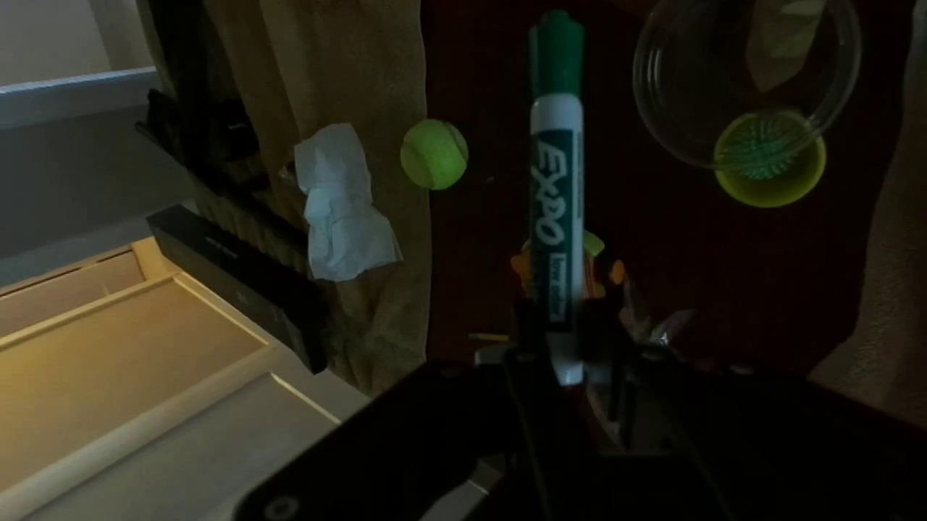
Prompt: Ignore everything else; how wide is the tennis ball in centimeters?
Response: ~5.9 centimeters.

Prompt: From the camera's point of view, is the tennis ball or the green marker farther away?
Response: The tennis ball.

